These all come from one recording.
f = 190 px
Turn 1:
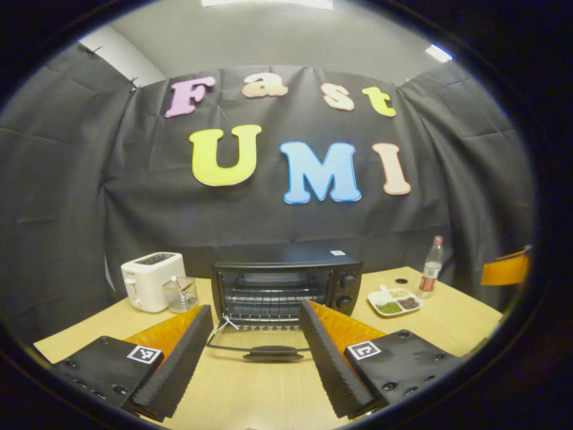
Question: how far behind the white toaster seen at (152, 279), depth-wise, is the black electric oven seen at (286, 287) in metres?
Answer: 0.17

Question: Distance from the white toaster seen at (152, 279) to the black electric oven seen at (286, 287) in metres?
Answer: 0.41

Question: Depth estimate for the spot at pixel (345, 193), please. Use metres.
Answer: 0.84

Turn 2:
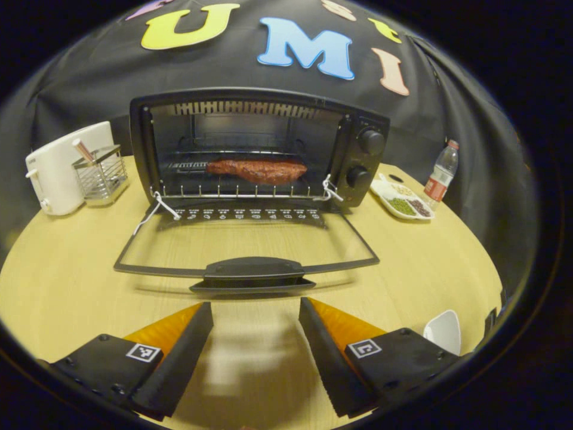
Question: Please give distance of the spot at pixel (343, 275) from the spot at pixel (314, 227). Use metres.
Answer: 0.09

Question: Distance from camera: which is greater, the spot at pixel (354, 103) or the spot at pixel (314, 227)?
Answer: spot at pixel (354, 103)

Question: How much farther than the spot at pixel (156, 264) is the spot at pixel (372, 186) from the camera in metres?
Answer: 0.24

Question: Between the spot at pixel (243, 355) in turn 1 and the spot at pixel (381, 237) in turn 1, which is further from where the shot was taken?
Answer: spot at pixel (381, 237) in turn 1

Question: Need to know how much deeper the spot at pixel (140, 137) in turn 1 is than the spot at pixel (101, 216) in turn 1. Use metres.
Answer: 0.13

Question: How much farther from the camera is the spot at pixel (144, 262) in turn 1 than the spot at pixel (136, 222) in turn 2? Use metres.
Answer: 0.21

